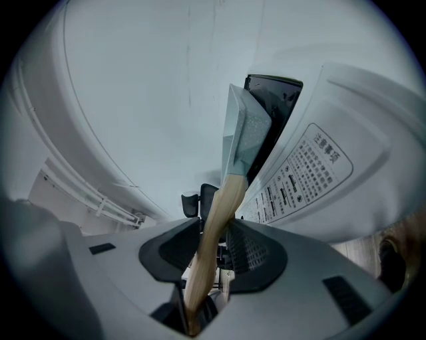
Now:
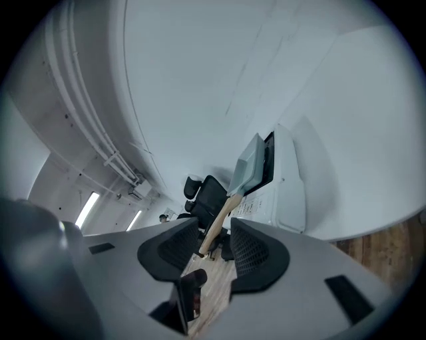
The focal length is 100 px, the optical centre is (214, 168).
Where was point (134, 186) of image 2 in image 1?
[138, 226]
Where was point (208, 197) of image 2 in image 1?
hidden
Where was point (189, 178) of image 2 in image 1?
[183, 196]
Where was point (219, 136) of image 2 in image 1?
[195, 135]
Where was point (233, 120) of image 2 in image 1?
[200, 109]
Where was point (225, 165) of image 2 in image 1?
[216, 165]
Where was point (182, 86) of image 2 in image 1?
[134, 98]
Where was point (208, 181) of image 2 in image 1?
[205, 191]
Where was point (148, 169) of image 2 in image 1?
[144, 204]
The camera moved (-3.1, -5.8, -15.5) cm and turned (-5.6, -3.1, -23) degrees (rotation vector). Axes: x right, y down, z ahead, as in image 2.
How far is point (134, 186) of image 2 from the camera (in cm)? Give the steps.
Same point in image 1: (138, 226)
Lens distortion: too large to triangulate
Estimated depth ≈ 275.8 cm
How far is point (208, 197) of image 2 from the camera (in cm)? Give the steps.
Same point in image 1: hidden, so can't triangulate
Estimated depth ≈ 126.6 cm
